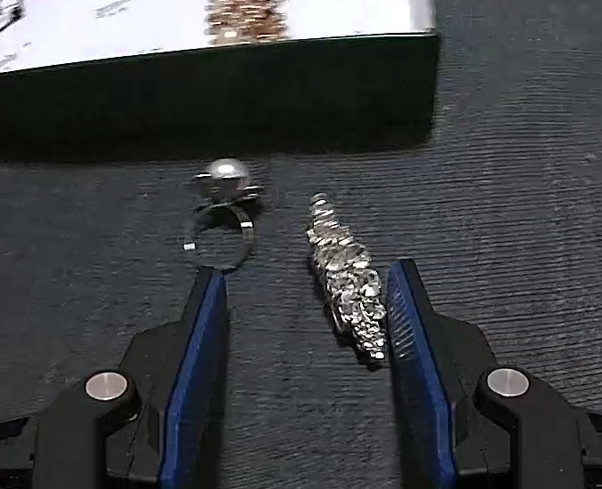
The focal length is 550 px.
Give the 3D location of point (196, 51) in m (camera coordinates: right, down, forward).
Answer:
(-0.028, -0.050, 0.135)

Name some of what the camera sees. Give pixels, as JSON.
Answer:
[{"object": "pearl ring", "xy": [225, 209]}]

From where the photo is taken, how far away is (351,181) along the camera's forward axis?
0.152m

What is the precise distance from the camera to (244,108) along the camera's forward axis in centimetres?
15.5

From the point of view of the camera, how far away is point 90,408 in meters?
0.076

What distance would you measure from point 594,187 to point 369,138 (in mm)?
68

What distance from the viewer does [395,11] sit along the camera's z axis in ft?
0.601

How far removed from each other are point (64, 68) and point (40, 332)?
7.7 centimetres

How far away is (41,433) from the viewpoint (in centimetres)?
7.0

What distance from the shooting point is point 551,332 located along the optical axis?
0.121 metres

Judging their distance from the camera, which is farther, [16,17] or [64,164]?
[16,17]

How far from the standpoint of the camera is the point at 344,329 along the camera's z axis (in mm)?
129

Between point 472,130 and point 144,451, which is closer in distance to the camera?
point 144,451

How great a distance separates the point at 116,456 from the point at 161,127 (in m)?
0.117

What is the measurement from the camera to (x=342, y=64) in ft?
0.453

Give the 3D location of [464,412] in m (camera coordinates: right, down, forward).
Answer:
(0.024, 0.026, 0.077)

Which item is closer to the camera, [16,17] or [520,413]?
[520,413]
